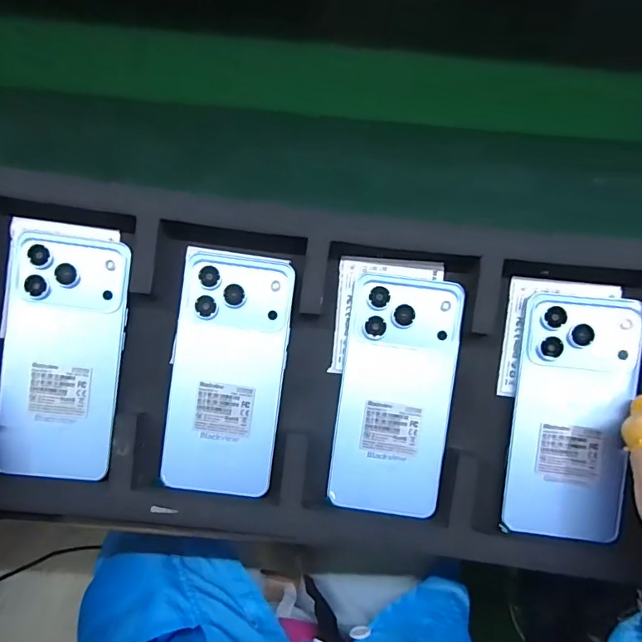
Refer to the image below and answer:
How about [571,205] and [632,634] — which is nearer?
[632,634]

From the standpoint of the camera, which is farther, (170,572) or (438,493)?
(170,572)

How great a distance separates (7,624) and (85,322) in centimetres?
83.9

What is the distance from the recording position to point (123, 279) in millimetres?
323

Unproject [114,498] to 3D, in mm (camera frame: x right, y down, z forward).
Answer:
(-138, 119, 299)

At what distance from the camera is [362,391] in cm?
33.0

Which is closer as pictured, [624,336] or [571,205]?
[624,336]

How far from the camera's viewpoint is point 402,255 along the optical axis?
0.343m

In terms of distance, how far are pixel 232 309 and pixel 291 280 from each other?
0.045 meters

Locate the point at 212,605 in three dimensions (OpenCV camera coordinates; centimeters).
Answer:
(-9.8, 25.9, 40.1)

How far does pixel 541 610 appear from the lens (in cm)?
56.3

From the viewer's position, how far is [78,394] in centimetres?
31.1

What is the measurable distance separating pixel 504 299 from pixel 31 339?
326mm

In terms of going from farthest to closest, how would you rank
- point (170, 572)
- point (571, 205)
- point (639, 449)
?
point (571, 205)
point (170, 572)
point (639, 449)

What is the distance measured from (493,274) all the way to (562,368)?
3.17 inches

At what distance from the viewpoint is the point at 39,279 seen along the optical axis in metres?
0.311

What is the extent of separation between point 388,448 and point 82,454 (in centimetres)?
21.0

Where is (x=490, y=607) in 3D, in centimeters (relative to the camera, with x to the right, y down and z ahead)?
(24.6, 41.7, 66.5)

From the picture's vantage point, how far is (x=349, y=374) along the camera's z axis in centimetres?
33.0

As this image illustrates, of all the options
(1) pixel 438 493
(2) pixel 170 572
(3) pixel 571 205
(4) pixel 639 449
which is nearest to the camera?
(4) pixel 639 449

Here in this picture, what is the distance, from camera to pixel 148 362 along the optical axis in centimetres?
32.2

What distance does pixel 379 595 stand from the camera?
518 mm
